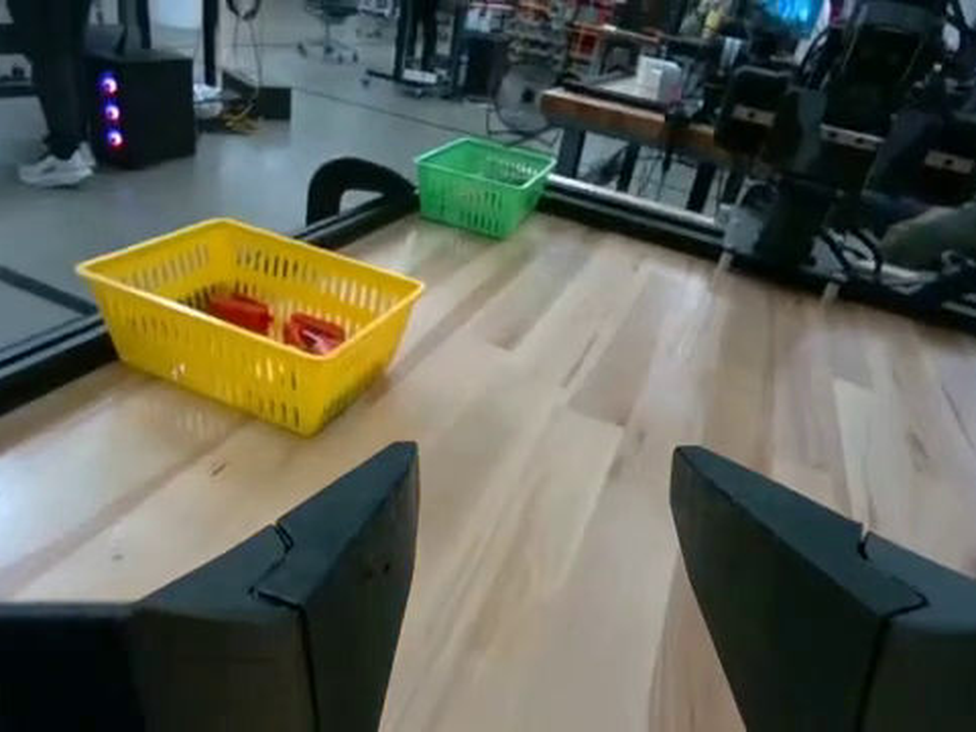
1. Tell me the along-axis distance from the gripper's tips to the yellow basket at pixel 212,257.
32.4 cm
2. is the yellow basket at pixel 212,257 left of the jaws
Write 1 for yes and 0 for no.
1
